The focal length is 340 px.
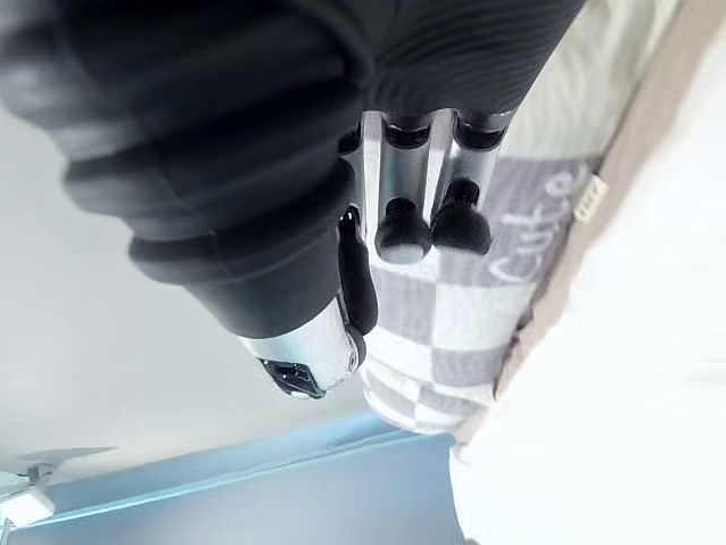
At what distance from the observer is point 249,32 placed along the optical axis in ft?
0.138

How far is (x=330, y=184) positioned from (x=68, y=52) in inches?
1.47

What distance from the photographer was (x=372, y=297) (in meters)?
0.118

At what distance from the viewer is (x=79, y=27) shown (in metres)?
0.036

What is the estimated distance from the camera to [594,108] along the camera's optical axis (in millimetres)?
284

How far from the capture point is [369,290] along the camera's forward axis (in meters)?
0.117

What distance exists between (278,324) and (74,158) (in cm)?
4.2

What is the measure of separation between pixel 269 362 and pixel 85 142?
2.14 inches

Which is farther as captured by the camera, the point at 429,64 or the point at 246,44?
the point at 429,64

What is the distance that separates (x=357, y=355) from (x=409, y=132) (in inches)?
2.90

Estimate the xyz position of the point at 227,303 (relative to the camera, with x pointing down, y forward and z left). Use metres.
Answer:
(0.006, 0.064, 0.026)

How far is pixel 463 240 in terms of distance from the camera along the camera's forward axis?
12.5 centimetres

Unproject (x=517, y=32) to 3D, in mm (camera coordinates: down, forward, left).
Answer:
(-46, 68, -29)

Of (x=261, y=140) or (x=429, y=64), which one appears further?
(x=429, y=64)

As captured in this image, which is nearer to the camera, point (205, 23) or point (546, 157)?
point (205, 23)

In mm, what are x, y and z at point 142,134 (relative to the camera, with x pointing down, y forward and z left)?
(-17, 43, 28)

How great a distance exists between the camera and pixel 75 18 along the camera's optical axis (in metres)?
0.036

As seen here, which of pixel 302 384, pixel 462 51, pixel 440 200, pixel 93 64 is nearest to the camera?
pixel 93 64

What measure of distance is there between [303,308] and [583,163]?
0.314 m

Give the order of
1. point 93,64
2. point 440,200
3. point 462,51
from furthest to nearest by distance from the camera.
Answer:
1. point 440,200
2. point 462,51
3. point 93,64

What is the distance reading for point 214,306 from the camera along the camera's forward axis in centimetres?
6.6

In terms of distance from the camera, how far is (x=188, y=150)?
0.045 metres
